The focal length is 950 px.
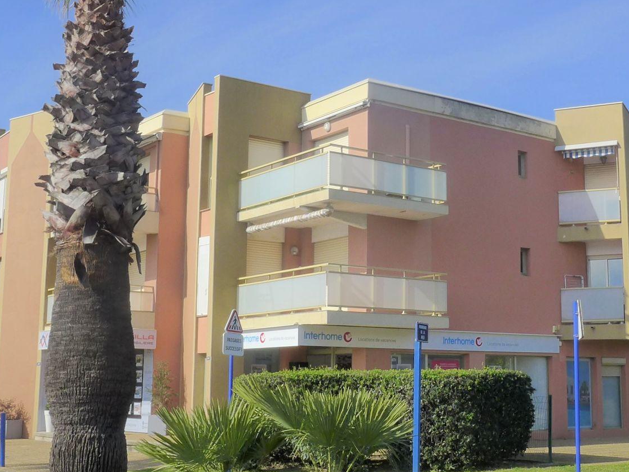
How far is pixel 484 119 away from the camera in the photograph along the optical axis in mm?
29049

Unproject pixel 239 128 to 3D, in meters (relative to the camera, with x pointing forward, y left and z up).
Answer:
(28.08, 2.19, 3.14)

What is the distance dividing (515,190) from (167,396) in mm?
12332

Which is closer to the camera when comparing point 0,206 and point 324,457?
point 324,457

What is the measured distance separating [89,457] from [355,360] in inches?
686

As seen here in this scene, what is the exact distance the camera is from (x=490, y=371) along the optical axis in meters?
19.1

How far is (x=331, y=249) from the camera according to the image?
27894 millimetres

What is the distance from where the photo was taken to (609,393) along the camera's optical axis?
1203 inches

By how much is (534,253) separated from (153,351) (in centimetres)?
1218

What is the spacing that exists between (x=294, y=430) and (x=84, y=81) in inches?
163

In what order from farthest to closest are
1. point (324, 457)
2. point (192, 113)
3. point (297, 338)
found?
point (192, 113), point (297, 338), point (324, 457)

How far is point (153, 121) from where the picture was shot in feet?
97.5

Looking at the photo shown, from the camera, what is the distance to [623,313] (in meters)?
29.0

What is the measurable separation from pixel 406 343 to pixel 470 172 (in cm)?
599

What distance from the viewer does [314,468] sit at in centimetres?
885

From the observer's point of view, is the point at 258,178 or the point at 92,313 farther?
the point at 258,178

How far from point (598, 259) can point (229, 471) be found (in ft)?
79.3

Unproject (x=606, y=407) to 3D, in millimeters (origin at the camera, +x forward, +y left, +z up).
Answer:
(30397, -9497, -5579)

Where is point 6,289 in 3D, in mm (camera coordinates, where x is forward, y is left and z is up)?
(33706, 10536, -1828)

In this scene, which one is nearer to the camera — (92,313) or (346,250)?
(92,313)

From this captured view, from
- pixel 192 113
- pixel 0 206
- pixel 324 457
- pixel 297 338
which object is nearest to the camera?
pixel 324 457

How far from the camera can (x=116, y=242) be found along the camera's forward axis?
9385 millimetres

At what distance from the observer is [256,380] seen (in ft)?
29.7
